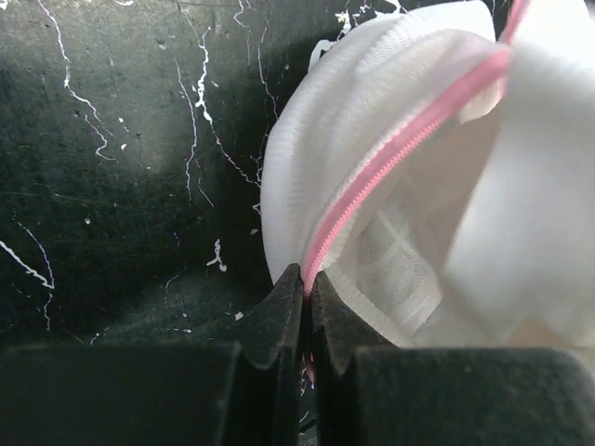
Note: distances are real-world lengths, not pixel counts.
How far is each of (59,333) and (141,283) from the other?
3.3 cm

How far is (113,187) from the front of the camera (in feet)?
0.480

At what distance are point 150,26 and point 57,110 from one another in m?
0.041

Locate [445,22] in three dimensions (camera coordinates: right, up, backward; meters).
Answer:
(0.049, 0.066, -0.131)

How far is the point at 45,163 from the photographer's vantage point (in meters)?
0.133

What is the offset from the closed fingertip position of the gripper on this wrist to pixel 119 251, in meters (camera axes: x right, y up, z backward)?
(-0.071, 0.008, -0.005)

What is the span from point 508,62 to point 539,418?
10.1 centimetres

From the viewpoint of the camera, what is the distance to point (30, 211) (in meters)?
0.134

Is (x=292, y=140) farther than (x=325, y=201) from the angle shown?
Yes

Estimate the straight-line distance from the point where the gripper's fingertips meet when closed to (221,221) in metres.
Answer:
0.048

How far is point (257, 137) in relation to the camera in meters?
0.172

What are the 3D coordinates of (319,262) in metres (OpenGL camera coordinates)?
(0.006, -0.011, -0.117)

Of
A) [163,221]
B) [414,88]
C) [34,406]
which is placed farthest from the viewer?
[163,221]

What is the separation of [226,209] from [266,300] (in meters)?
0.075

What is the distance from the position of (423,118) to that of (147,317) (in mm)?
132

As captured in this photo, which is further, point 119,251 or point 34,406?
point 119,251

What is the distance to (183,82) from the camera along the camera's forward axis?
0.149m

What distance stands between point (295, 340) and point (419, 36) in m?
0.103

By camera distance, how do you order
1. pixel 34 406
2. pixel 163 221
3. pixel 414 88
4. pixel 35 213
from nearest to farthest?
1. pixel 34 406
2. pixel 414 88
3. pixel 35 213
4. pixel 163 221

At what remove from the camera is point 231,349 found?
0.038 meters

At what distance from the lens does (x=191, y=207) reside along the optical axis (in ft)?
0.540

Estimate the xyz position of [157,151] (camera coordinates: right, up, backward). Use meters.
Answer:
(-0.052, 0.026, -0.151)

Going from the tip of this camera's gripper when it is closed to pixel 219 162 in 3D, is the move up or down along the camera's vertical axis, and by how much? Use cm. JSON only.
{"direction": "up", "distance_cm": 4.4}

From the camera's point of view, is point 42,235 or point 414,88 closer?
point 414,88

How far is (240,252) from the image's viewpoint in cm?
18.4

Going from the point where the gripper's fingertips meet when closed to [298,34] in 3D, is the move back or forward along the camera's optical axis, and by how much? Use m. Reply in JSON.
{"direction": "forward", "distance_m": 0.019}

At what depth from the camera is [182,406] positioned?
3.1cm
